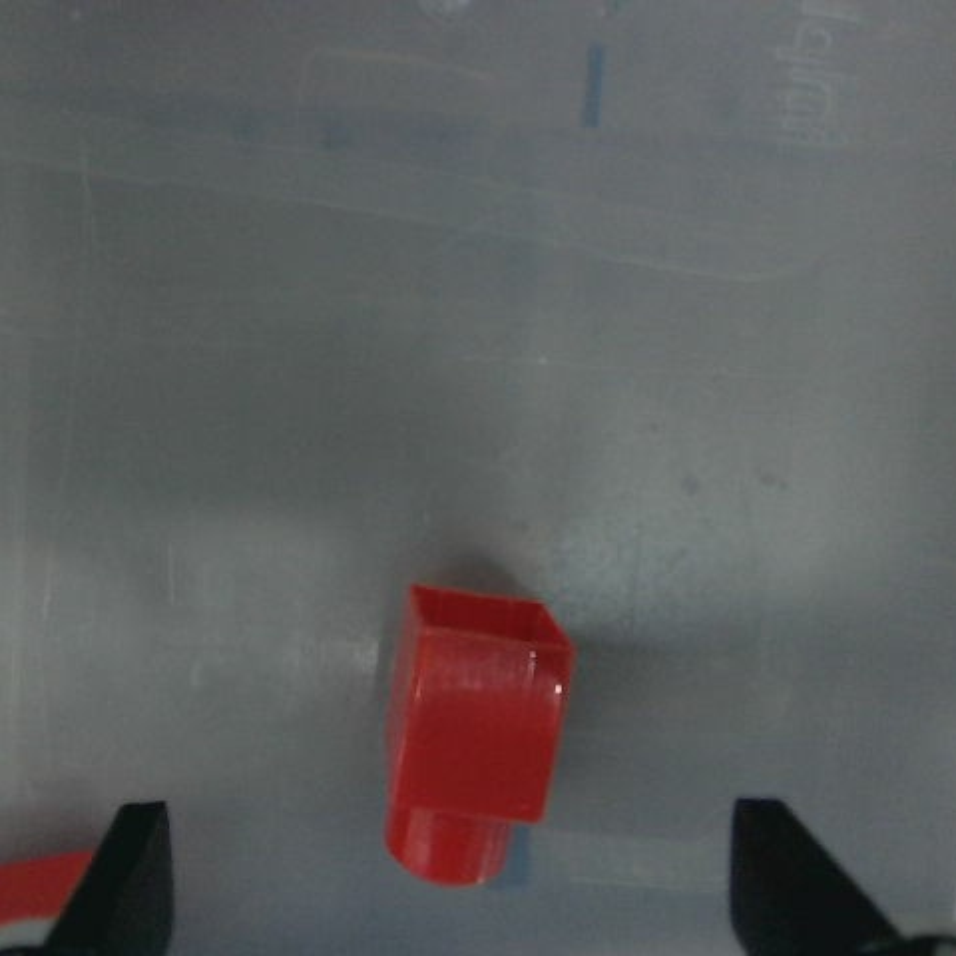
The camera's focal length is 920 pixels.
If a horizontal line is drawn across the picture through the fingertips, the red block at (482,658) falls above it.
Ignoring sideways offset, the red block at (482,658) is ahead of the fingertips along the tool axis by 2cm.
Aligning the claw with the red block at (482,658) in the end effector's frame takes 1cm right and 2cm up.
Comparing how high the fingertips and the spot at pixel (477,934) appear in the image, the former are higher.
